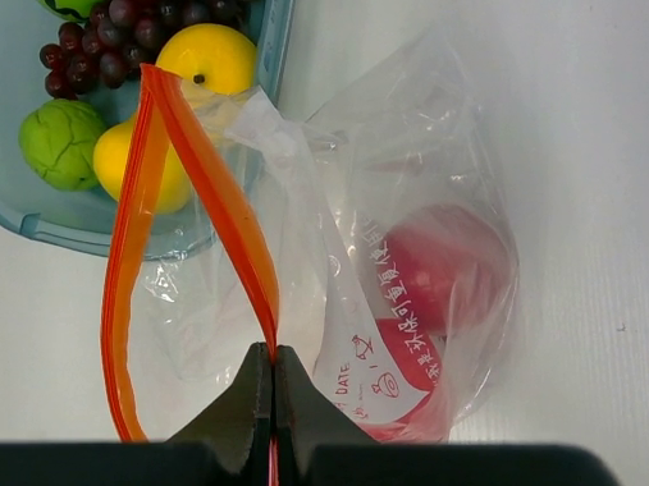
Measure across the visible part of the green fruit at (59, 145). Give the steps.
Physical span ≈ 6.6 cm
Edge pixels: (53, 186), (67, 100)
Span in pixels = √((67 - 53)² + (186 - 100)²) = 87 px
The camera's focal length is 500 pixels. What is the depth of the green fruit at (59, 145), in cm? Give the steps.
Distance = focal length × physical span / span in pixels = 500 × 6.6 / 87 = 37.9 cm
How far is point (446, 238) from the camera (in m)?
0.294
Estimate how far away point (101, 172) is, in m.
0.355
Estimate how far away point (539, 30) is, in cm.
31.7
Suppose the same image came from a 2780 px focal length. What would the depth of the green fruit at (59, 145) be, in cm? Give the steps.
Distance = focal length × physical span / span in pixels = 2780 × 6.6 / 87 = 210.9 cm
